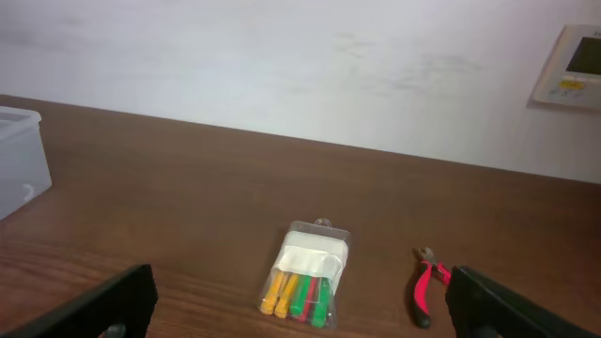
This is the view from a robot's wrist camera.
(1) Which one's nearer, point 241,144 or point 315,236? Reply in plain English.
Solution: Point 315,236, by the look of it.
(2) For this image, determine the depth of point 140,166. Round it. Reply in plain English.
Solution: Maybe 48 cm.
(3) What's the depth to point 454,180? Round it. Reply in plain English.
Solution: That's 55 cm.
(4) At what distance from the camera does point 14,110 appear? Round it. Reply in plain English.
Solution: I'd estimate 37 cm.
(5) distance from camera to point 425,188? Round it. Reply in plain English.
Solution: It's roughly 51 cm from the lens.
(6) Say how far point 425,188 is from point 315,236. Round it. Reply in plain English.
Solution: About 28 cm apart.
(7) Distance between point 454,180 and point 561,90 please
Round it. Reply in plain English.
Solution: My estimate is 23 cm.
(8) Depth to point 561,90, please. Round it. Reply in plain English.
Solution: 52 cm, roughly.
